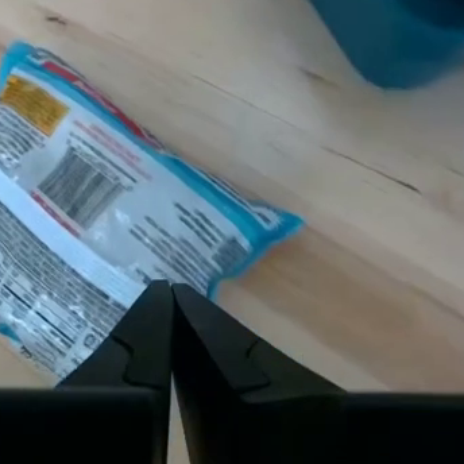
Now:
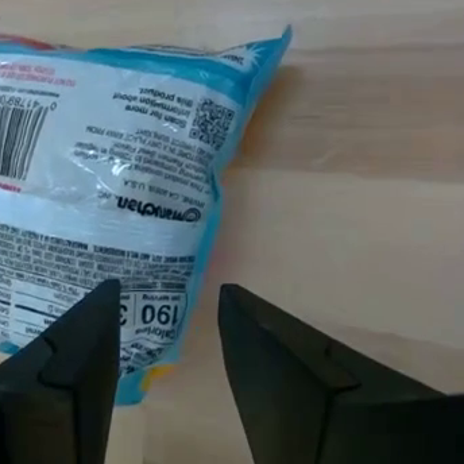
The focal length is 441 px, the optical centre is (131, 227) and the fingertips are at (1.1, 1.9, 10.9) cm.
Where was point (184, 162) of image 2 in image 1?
[200, 272]
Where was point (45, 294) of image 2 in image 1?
[61, 315]
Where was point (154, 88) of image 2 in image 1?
[204, 213]
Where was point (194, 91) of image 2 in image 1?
[229, 228]
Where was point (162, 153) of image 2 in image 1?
[189, 261]
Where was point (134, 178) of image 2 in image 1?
[162, 268]
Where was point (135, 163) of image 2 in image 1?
[168, 259]
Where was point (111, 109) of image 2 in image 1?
[168, 213]
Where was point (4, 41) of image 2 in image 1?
[109, 110]
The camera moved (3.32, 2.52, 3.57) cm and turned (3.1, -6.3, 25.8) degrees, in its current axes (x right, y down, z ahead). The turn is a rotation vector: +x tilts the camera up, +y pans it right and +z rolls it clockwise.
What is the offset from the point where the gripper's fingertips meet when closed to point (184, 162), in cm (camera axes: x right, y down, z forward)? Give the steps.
Match in image 1: (200, 272)
Lens distortion: small
With the camera's turn undone = (200, 272) rotated by (-3.1, 6.3, -25.8) degrees = (268, 250)
Parallax in y = 250 - 162 = 88 px
Pixels from centre = 250 - 227 = 23 px
Depth = (focal length * move down - pixels from centre * move ahead) / parallax = (441 * 2.52 - 23 * 3.57) / 88 = (1111.32 - 82.11) / 88 = 1029.21 / 88 = 11.7 cm
Right of the camera = (x - centre x) * depth / focal length = (184 - 131) * 11.7 / 441 = 1.4 cm
Down from the camera = (y - centre y) * depth / focal length = (162 - 227) * 11.7 / 441 = -1.7 cm
Offset = (right, down, depth) - fingertips = (1.4, -1.7, 11.7) - (1.1, 1.9, 10.9) = (0.3, -3.6, 0.8) cm
Would the fingertips close on that exact spot? no
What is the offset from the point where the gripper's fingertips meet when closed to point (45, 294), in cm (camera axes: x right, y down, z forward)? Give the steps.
Match in image 1: (61, 315)
Lens distortion: small
With the camera's turn undone = (61, 315) rotated by (-3.1, 6.3, -25.8) degrees = (159, 350)
Parallax in x = 159 - 45 = 114 px
Pixels from centre = 159 - 131 = 28 px
Depth = (focal length * move right - pixels from centre * move ahead) / parallax = (441 * 3.32 - 28 * 3.57) / 114 = (1464.12 - 99.96) / 114 = 1364.16 / 114 = 12.0 cm
Right of the camera = (x - centre x) * depth / focal length = (45 - 131) * 12.0 / 441 = -2.3 cm
Down from the camera = (y - centre y) * depth / focal length = (294 - 227) * 12.0 / 441 = 1.8 cm
Offset = (right, down, depth) - fingertips = (-2.3, 1.8, 12.0) - (1.1, 1.9, 10.9) = (-3.4, -0.1, 1.1) cm
Would the fingertips close on that exact spot? maybe
